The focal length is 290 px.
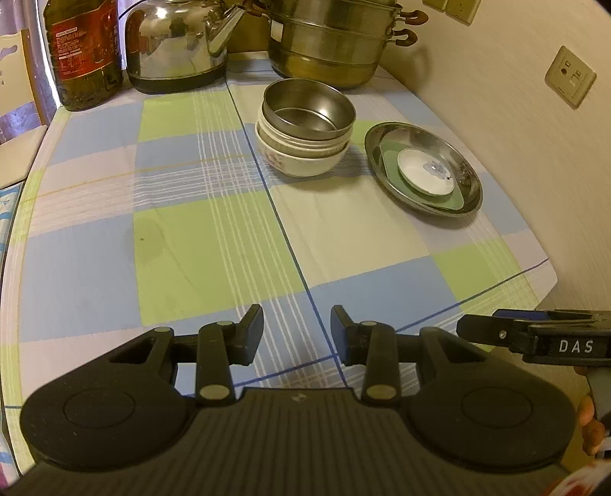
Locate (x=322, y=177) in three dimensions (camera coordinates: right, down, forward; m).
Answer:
(0.032, -0.091, 0.394)

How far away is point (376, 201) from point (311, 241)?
0.121 meters

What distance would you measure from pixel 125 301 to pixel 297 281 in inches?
7.44

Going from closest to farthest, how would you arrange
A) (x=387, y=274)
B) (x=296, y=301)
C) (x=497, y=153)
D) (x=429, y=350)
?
(x=429, y=350) < (x=296, y=301) < (x=387, y=274) < (x=497, y=153)

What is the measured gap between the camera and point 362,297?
0.995ft

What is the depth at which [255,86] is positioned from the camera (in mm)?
523

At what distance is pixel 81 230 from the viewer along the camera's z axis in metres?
0.287

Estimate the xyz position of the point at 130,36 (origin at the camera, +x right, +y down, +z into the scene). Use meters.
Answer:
(-0.325, -0.398, 0.366)

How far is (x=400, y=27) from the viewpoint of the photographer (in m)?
0.592

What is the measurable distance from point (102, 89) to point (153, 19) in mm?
176

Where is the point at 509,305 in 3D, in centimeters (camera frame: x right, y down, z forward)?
(30.6, 9.3, 32.3)

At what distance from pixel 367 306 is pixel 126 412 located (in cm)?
27.7

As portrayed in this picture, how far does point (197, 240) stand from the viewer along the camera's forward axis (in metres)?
0.313

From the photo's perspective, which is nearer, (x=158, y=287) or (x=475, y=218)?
(x=158, y=287)

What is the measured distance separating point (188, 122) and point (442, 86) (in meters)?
0.579

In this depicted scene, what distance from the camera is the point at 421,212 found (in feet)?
1.274

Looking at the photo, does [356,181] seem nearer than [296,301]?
No

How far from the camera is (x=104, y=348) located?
0.223 metres

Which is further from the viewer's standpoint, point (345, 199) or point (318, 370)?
point (345, 199)

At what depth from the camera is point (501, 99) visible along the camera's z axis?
418mm

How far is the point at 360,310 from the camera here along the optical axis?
29.4 centimetres

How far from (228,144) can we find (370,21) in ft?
1.202

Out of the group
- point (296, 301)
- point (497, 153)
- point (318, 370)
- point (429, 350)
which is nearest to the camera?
point (429, 350)
